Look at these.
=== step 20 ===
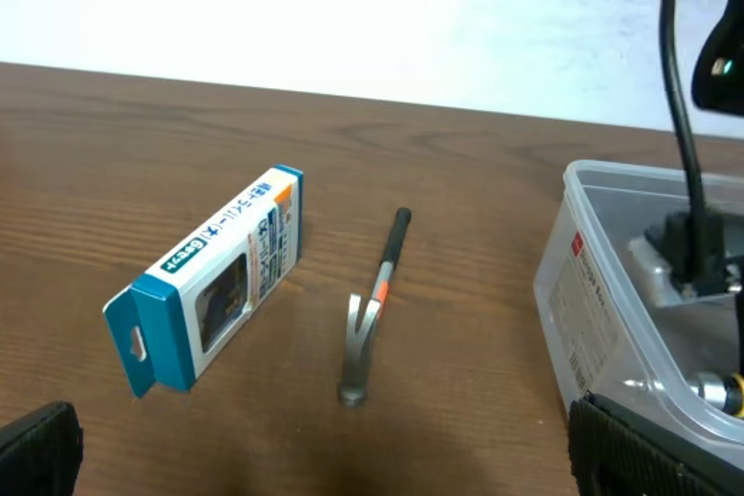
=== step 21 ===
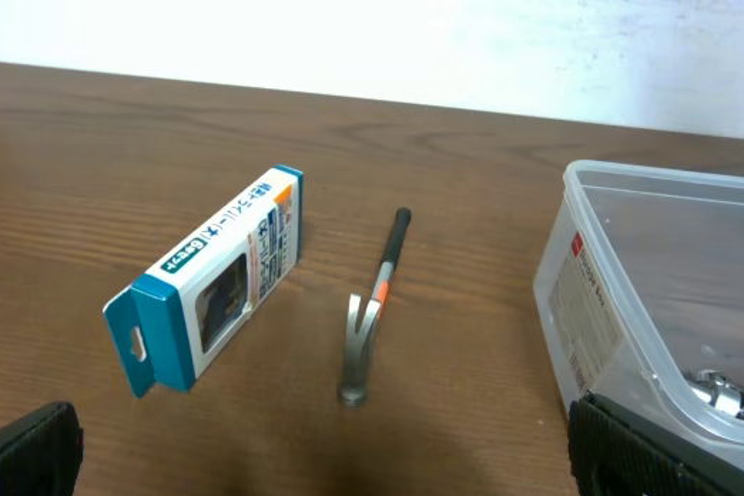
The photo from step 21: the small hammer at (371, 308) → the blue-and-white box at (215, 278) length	8.3cm
